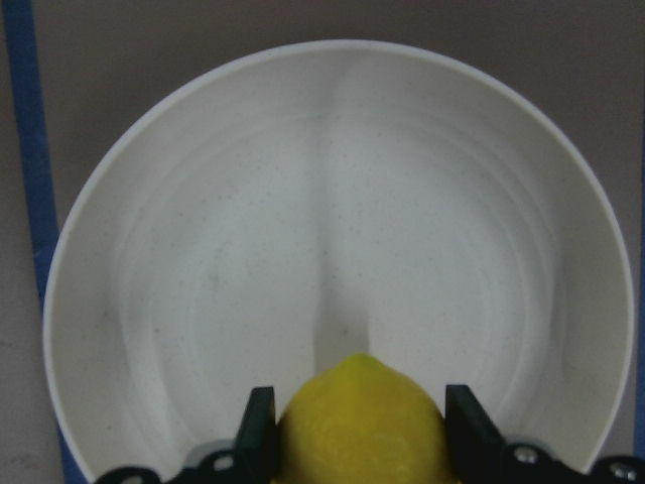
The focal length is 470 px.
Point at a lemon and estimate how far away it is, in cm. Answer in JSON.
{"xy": [359, 424], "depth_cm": 12.9}
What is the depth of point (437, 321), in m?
0.183
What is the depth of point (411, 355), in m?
0.184
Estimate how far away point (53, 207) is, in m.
0.170
